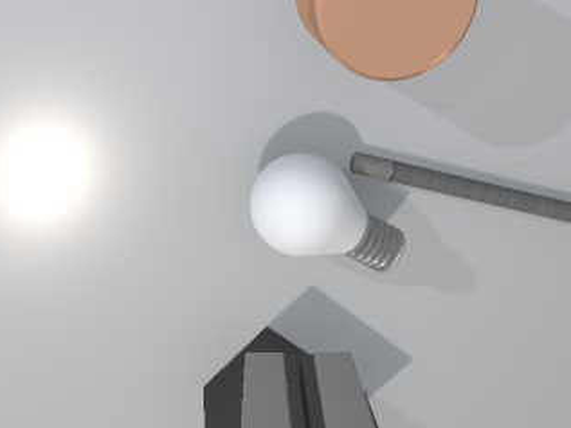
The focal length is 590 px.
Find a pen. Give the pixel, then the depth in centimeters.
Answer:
(514, 198), 22.1 centimeters

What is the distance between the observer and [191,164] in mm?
204

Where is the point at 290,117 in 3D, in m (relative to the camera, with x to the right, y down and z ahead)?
(0.002, -0.033, 0.201)

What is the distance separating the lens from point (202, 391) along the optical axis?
0.251 m

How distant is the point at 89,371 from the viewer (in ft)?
0.781

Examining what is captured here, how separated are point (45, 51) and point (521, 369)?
0.232 m

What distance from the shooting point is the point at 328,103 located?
20.1 centimetres

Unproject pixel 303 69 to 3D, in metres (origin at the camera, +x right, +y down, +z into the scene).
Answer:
(0.006, -0.048, 0.194)

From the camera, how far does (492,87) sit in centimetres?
20.8

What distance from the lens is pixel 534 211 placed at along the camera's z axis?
0.225 m

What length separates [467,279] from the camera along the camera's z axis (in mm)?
245

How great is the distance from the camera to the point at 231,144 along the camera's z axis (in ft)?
0.664

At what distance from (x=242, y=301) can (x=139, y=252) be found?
45 mm

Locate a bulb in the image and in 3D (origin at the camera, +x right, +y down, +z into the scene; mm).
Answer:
(319, 214), at (10, 0, 182)
